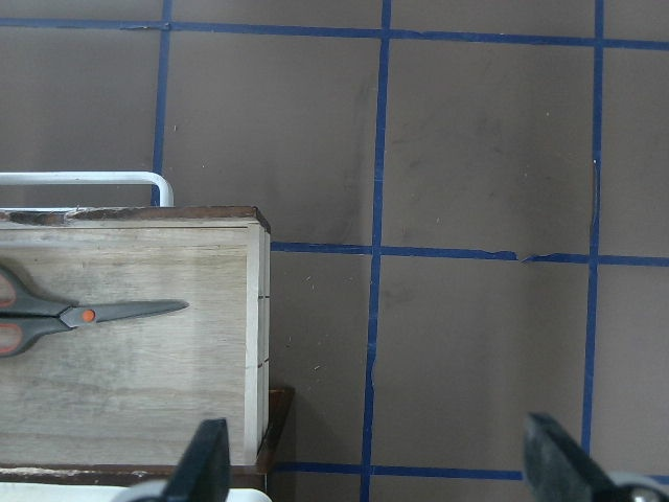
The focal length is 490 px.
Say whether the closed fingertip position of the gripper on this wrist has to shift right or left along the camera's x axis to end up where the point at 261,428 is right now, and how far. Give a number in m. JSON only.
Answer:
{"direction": "left", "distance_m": 0.069}

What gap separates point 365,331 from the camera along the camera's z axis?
1.741ft

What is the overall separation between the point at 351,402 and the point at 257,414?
191mm

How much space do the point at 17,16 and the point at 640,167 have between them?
2.327 ft

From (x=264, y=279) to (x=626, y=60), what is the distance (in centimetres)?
46.6

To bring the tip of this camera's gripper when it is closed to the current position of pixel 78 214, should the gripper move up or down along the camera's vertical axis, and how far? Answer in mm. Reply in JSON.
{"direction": "up", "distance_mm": 85}

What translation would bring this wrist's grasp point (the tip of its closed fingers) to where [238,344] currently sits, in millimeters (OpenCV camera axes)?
(-93, 19, 247)

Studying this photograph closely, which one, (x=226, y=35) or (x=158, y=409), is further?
(x=226, y=35)

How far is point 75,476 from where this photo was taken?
0.316 meters

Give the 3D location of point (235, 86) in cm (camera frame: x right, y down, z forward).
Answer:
(-11.0, -18.3, 53.4)

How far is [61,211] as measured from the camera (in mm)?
367

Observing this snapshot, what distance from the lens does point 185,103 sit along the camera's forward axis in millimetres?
534

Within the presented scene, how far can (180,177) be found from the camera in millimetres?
533

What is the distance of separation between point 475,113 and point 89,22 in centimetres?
43.7

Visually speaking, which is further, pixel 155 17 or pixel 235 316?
pixel 155 17

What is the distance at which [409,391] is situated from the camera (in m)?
0.530

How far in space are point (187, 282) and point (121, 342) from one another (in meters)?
0.074

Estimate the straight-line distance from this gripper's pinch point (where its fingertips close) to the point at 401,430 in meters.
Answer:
0.398

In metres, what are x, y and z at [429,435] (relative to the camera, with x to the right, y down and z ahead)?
(0.102, 0.200, 0.529)

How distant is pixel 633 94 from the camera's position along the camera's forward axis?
0.534 m

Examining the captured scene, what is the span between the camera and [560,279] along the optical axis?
53.2 cm

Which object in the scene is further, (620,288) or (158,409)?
(620,288)

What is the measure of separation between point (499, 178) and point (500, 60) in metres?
0.131

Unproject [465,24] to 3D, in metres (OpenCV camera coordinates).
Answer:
(0.143, -0.251, 0.534)

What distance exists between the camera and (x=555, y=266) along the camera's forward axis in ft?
1.745
